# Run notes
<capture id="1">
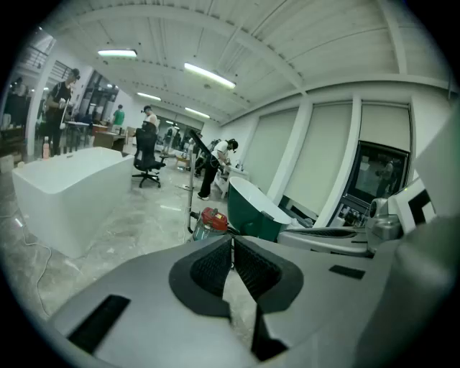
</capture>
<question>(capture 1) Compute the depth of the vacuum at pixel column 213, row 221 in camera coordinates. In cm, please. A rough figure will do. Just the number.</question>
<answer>97</answer>
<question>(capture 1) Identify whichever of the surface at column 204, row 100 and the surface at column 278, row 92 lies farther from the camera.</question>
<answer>surface at column 204, row 100</answer>
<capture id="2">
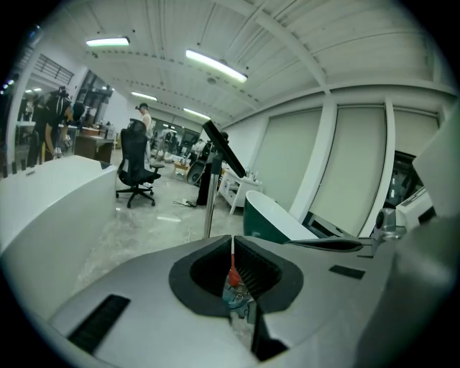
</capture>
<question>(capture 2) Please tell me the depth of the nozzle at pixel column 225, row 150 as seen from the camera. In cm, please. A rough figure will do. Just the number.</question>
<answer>42</answer>
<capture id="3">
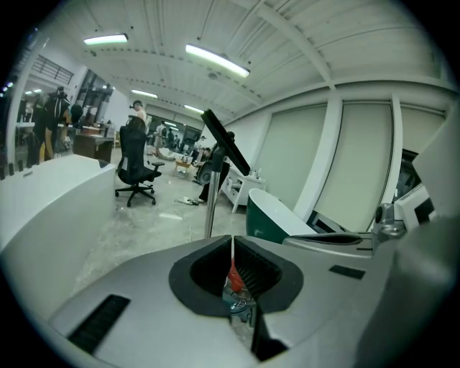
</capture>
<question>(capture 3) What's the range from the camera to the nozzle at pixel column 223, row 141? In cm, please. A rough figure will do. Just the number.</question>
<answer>35</answer>
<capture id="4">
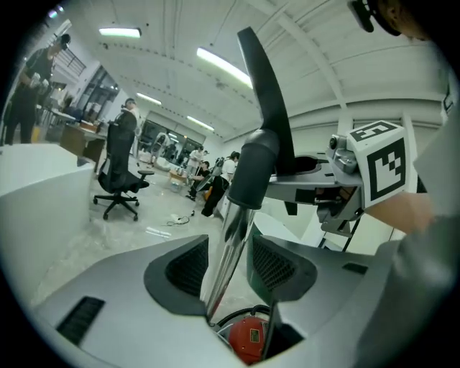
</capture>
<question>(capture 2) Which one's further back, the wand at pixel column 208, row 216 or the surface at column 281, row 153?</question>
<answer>surface at column 281, row 153</answer>
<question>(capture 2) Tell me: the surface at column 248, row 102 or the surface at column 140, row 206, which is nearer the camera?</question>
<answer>surface at column 140, row 206</answer>
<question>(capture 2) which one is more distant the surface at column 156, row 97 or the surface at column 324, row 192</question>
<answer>surface at column 156, row 97</answer>
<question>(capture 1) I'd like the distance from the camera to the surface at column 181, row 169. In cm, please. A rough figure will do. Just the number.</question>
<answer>375</answer>
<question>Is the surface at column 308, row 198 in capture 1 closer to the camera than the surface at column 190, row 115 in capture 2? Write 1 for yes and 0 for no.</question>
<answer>1</answer>
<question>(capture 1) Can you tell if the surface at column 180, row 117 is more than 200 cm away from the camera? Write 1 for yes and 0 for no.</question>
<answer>1</answer>
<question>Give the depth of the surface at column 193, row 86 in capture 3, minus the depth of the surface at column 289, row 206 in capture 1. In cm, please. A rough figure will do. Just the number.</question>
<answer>65</answer>
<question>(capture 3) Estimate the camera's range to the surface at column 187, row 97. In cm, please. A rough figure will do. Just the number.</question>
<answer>357</answer>
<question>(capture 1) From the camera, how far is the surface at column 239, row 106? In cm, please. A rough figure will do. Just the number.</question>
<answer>359</answer>
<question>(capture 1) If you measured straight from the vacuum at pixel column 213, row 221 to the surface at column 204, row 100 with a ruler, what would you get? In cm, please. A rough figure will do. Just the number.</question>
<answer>487</answer>
